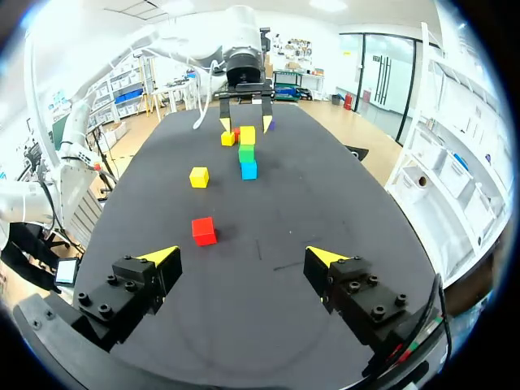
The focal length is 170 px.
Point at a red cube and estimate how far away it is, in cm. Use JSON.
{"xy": [203, 231], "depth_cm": 23.2}
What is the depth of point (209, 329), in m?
0.15
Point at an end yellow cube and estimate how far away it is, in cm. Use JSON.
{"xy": [230, 140], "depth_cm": 46.0}
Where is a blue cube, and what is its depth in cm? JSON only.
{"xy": [249, 172], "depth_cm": 35.2}
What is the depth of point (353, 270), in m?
0.06
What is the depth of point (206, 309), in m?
0.17
